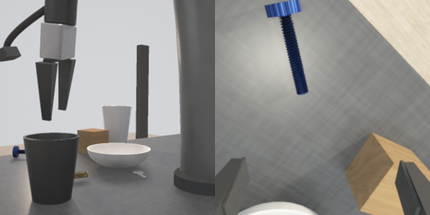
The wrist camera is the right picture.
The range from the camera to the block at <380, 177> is 7.9 inches.
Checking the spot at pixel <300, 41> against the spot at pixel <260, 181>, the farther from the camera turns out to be the spot at pixel <260, 181>.
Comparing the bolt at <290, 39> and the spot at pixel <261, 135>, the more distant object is the spot at pixel <261, 135>.
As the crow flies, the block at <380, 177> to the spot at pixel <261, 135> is 4.2 inches.
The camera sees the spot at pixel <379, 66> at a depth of 8.5 inches.
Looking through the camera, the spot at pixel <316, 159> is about 9.5 inches away.
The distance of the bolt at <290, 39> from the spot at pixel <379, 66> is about 3.2 inches.
